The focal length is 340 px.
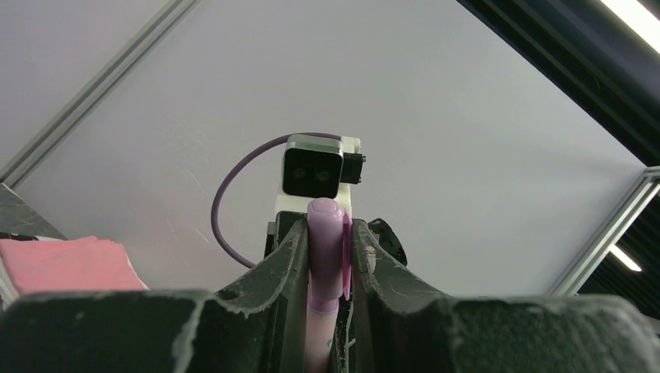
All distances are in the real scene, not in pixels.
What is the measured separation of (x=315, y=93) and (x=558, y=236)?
631mm

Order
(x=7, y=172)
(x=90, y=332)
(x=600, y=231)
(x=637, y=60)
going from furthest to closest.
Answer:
1. (x=637, y=60)
2. (x=600, y=231)
3. (x=7, y=172)
4. (x=90, y=332)

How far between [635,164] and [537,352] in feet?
3.376

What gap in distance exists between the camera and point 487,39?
0.759 m

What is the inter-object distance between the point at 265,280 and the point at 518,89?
0.840 m

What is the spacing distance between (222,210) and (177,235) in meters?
0.105

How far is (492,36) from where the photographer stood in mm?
759

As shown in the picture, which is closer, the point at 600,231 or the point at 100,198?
the point at 100,198

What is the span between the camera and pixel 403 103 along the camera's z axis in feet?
2.432

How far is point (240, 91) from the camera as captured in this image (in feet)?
2.360

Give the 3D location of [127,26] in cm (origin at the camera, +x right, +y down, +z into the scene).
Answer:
(-43.6, -33.7, 69.8)

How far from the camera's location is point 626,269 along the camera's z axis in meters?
3.202

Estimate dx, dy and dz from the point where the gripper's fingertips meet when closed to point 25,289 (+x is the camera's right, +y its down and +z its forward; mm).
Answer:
(-412, 118, 297)

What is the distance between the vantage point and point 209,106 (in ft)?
2.343

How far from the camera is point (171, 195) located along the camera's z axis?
70.0 centimetres

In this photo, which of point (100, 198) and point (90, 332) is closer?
point (90, 332)

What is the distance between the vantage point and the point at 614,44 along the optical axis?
2055mm

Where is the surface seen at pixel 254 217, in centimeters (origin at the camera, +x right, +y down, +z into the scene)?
(-16.9, 6.2, 70.7)

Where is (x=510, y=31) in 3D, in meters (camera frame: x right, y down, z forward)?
(1.218, -1.084, 2.314)

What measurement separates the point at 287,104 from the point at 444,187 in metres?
0.386

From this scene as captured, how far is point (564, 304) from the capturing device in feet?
0.110

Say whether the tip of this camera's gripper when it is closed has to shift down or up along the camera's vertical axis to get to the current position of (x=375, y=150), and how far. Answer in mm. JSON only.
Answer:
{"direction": "up", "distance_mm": 99}

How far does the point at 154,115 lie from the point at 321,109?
0.352m

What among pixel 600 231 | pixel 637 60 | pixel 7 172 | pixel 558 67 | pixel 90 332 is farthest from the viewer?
pixel 558 67

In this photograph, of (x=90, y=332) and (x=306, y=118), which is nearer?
(x=90, y=332)

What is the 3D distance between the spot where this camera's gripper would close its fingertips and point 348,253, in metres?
0.013

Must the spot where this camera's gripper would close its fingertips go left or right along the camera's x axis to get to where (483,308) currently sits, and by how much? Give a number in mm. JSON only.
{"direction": "right", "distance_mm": 17}
